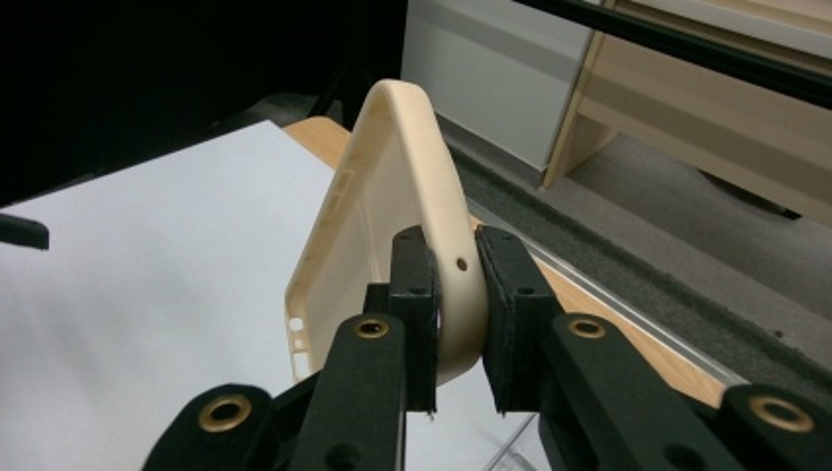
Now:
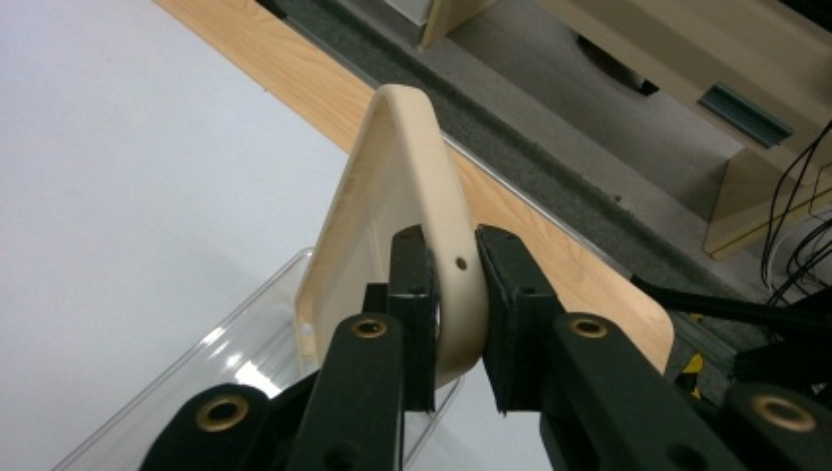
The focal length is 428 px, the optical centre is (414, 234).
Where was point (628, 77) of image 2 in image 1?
[766, 202]
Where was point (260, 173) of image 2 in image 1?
hidden
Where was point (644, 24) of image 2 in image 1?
[778, 160]
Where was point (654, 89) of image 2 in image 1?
[797, 214]
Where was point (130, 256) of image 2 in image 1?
hidden
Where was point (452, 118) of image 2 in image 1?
[578, 252]
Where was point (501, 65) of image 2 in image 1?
[622, 199]
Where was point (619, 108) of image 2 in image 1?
[761, 234]
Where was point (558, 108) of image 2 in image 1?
[689, 238]
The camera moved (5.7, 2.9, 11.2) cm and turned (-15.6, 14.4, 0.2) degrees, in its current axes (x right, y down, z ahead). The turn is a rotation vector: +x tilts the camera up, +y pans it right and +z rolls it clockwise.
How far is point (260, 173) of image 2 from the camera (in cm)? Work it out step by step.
Same point in image 1: hidden, so can't triangulate
Estimated depth ≈ 31.0 cm
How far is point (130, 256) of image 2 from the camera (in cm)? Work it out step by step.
Same point in image 1: hidden, so can't triangulate
Estimated depth ≈ 25.5 cm
